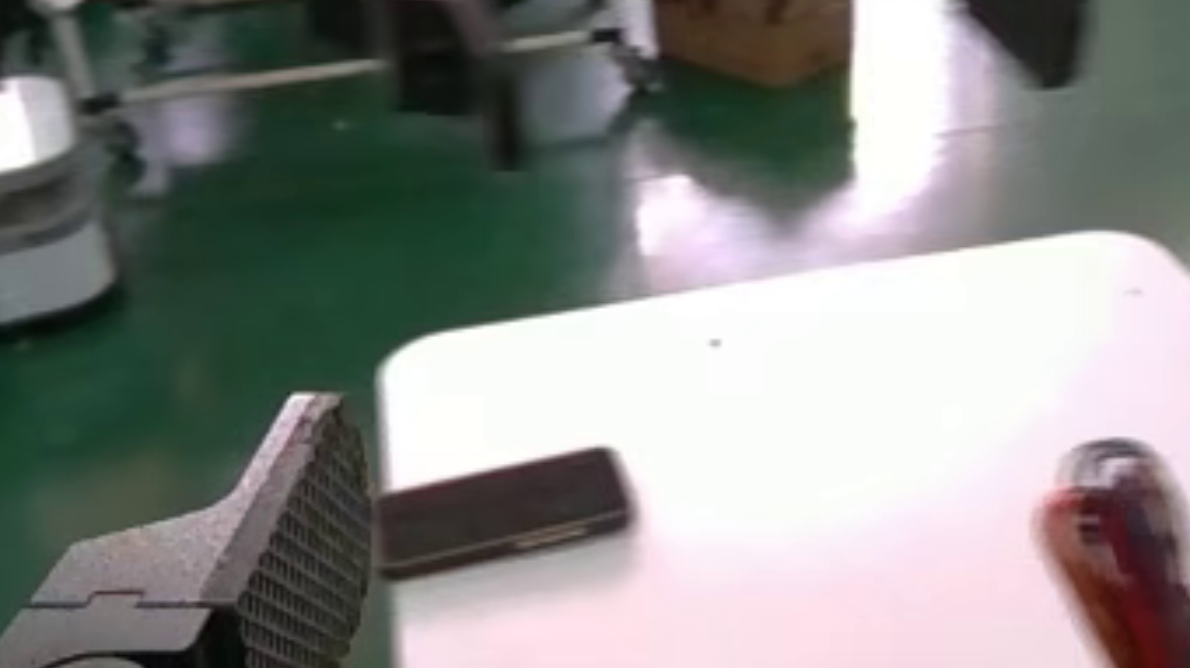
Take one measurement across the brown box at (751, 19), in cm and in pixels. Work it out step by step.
Physical size ≈ 42.0 cm
Endpoints: (656, 19), (852, 19)
Size in the image = 852 - 656 = 196 px
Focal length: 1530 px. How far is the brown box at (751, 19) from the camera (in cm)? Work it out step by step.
Depth = focal length × physical size / size in the image = 1530 × 42.0 / 196 = 327.9 cm
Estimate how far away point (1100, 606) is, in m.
0.334
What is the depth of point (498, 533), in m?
0.889
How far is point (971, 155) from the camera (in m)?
2.932
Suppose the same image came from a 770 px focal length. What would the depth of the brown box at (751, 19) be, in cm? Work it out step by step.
Depth = focal length × physical size / size in the image = 770 × 42.0 / 196 = 165.0 cm
